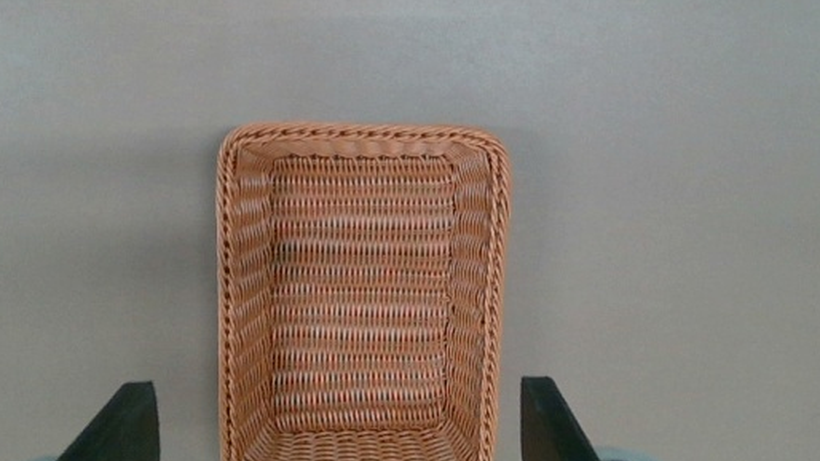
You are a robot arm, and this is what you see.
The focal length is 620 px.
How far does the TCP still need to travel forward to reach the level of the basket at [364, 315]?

0.410 m.

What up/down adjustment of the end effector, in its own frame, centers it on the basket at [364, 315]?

0.131 m down.

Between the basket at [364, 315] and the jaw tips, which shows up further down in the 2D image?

The jaw tips.

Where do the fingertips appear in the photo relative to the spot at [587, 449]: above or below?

Above.

